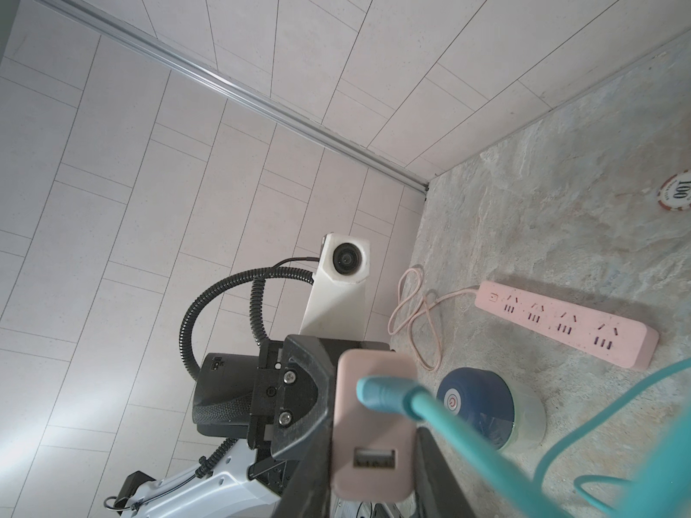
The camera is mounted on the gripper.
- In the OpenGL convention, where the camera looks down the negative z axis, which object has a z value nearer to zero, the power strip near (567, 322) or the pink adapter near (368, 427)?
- the pink adapter
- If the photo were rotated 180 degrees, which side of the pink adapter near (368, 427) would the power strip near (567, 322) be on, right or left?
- left
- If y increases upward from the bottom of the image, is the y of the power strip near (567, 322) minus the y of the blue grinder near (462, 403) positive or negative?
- positive
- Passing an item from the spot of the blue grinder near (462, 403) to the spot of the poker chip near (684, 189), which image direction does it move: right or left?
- right
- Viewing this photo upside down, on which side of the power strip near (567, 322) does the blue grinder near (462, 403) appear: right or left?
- right
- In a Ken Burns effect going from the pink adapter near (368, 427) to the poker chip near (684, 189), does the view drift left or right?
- right
